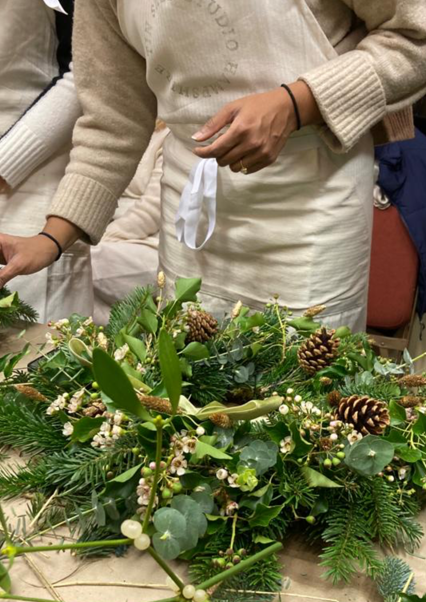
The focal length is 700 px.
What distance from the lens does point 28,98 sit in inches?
43.6

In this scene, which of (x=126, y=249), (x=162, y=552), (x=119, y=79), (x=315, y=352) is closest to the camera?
(x=162, y=552)

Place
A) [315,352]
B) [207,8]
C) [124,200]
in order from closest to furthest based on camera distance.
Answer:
[315,352]
[207,8]
[124,200]

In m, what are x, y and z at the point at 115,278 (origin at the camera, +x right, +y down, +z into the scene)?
(-0.25, -0.06, 1.76)

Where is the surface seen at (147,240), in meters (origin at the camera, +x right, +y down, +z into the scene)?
(-0.19, -0.18, 2.07)

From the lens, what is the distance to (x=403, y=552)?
56 centimetres

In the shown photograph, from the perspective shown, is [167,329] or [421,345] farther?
[421,345]

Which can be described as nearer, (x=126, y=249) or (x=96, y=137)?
(x=96, y=137)

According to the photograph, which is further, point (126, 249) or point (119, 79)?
point (126, 249)

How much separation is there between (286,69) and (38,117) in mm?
414

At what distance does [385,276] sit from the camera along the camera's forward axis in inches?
77.1

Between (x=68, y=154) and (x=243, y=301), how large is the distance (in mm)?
408

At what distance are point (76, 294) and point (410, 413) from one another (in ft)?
2.25

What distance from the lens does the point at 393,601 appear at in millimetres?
497

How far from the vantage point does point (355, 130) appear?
820 millimetres

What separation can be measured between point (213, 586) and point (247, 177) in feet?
1.82

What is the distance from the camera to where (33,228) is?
1.12 metres

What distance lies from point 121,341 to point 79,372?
5 cm

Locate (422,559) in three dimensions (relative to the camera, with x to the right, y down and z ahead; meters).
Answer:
(0.17, 0.21, 0.56)

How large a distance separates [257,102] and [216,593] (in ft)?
1.67

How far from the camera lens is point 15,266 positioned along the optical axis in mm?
931

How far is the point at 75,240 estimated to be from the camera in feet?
3.42

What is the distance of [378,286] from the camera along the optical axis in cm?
197
